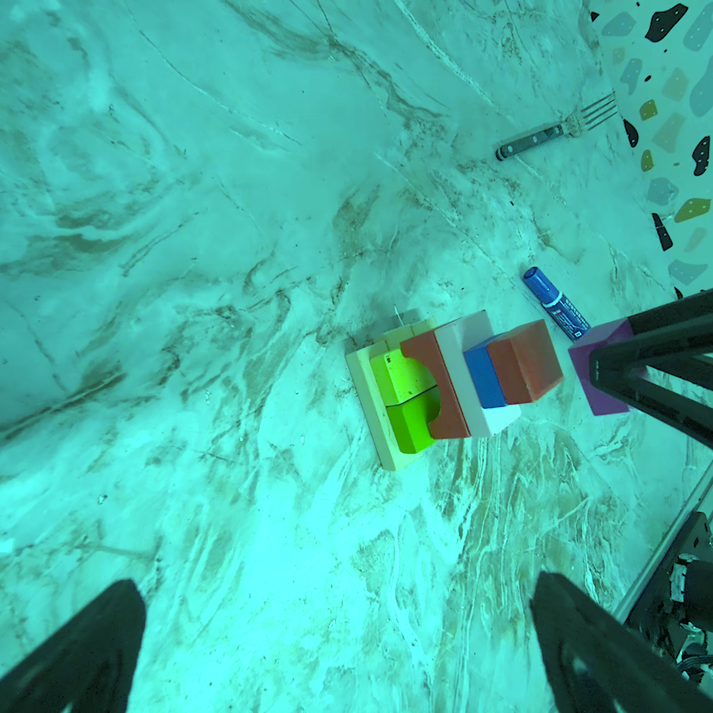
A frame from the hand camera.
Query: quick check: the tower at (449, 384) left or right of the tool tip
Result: right
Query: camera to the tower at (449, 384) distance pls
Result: 22.0 centimetres
